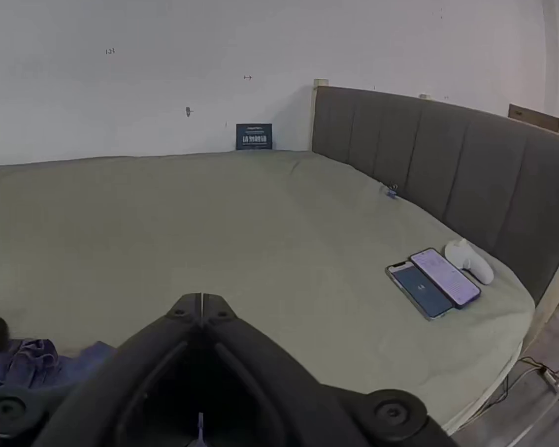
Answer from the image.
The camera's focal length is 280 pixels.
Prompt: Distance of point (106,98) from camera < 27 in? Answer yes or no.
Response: no

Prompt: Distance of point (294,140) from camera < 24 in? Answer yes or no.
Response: no

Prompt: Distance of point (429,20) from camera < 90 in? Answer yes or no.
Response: yes

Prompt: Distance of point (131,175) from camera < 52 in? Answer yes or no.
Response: yes

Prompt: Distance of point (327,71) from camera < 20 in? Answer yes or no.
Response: no

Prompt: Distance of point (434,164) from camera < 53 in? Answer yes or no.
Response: yes

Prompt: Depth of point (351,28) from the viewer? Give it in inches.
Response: 46.7 in

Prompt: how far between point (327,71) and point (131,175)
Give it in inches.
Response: 40.8 in

